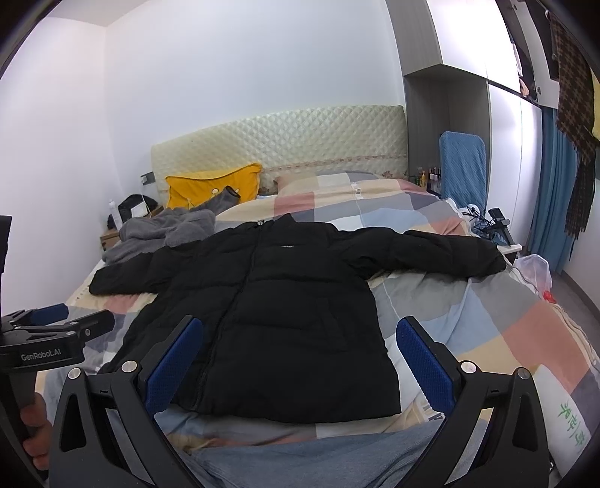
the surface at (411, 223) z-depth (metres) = 0.740
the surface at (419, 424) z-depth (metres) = 0.214
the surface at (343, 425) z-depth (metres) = 0.241
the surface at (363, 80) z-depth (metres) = 1.132
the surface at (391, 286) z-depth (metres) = 0.481
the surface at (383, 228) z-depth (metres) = 0.596
